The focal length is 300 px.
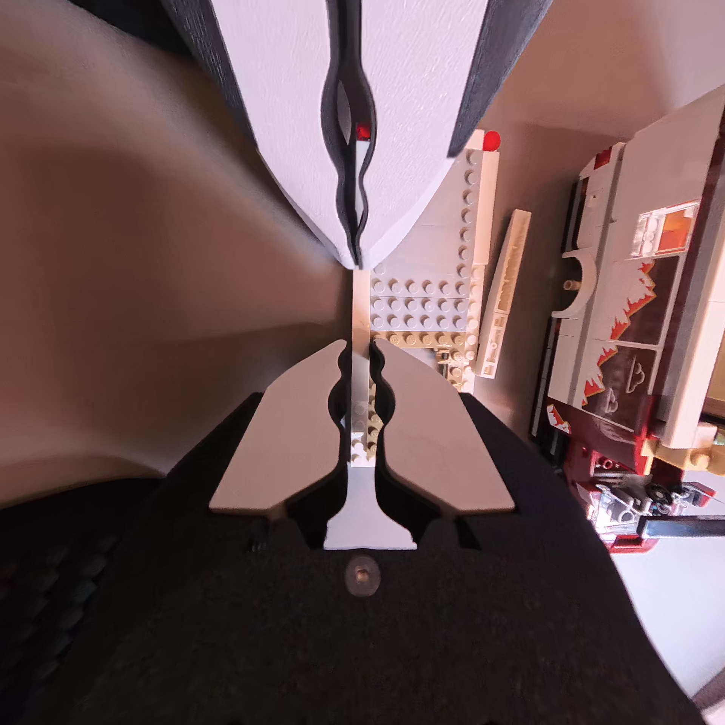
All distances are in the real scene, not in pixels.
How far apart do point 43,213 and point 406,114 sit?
153mm

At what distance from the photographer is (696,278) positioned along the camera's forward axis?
96 mm

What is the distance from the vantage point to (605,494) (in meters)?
0.134

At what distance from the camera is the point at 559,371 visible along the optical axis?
0.151 metres

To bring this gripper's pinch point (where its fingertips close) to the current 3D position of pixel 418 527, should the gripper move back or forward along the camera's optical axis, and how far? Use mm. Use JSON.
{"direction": "back", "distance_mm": 74}

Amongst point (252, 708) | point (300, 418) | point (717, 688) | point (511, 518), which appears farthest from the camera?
point (717, 688)

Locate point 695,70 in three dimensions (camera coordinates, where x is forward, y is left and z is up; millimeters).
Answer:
(143, -157, 137)

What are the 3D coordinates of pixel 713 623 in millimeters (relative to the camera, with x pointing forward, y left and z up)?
(216, -249, -185)

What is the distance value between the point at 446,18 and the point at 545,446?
17.5 cm

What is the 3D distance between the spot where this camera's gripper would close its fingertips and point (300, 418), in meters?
0.066

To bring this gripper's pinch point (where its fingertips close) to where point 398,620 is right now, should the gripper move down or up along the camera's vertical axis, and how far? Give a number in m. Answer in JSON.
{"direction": "down", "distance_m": 0.046}

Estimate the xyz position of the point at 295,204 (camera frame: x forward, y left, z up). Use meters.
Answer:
(0.107, 0.024, 0.056)

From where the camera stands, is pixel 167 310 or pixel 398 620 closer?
pixel 398 620

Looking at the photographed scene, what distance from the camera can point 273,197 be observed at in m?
0.136

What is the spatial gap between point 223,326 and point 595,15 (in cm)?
21.8

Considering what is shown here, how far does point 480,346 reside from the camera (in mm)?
154

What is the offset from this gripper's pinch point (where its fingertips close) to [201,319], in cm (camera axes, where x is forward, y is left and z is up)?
(-0.2, 7.5, 1.2)

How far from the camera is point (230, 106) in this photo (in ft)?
0.278

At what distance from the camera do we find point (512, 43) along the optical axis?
0.219 ft

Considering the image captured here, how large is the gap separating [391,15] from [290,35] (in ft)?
0.077

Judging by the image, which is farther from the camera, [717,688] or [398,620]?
[717,688]

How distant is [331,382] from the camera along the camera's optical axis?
100 mm

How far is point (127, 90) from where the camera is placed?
0.403 ft

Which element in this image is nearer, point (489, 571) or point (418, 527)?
point (489, 571)

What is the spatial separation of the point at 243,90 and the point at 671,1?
200mm

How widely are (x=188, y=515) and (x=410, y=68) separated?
11.2 centimetres

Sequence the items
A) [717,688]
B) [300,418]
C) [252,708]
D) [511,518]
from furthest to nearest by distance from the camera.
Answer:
[717,688] > [300,418] > [511,518] > [252,708]
